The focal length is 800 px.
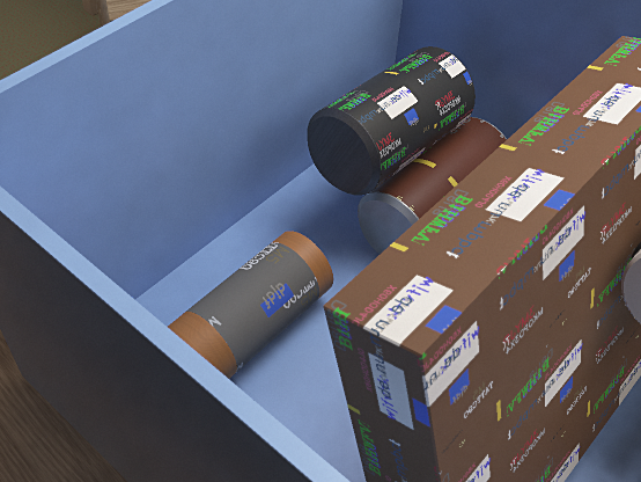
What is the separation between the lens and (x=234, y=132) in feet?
1.856

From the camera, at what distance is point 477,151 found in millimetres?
603

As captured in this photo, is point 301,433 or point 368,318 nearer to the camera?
point 368,318

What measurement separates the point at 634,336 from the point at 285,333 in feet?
0.752

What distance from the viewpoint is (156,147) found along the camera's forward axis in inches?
20.02

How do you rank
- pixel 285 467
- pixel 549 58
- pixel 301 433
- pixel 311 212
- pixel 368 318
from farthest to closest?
pixel 311 212 > pixel 549 58 > pixel 301 433 > pixel 368 318 > pixel 285 467

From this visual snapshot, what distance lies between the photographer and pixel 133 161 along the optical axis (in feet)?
1.635

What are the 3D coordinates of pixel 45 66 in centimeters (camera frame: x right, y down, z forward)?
(-14.1, -8.9, 40.8)

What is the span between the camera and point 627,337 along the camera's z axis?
49.0 centimetres

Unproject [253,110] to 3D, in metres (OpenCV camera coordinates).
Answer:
(-0.047, -0.093, 0.570)

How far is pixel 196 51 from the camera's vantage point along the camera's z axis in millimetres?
489

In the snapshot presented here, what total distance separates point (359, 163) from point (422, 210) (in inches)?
2.38

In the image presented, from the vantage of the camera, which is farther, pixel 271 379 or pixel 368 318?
pixel 271 379

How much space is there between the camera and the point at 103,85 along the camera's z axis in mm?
444

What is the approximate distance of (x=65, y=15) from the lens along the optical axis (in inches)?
78.64

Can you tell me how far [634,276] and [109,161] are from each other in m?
0.306

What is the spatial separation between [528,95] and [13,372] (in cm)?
42.7
